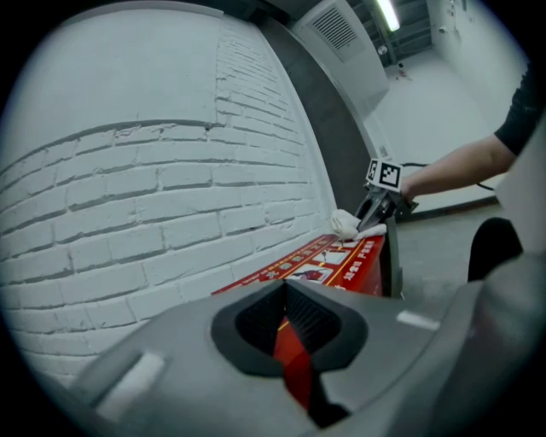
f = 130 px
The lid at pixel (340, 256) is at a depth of 9.3 in.
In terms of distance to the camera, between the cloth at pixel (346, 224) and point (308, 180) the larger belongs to point (308, 180).
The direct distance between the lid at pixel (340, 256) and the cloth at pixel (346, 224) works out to 3.4 in.
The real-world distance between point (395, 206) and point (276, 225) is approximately 12.9 in.
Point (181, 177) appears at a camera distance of 9.6 in.
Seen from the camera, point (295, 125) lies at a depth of 21.2 in.
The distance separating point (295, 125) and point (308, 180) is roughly 11.3 in.
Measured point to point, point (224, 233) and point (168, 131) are 11.7 in apart.
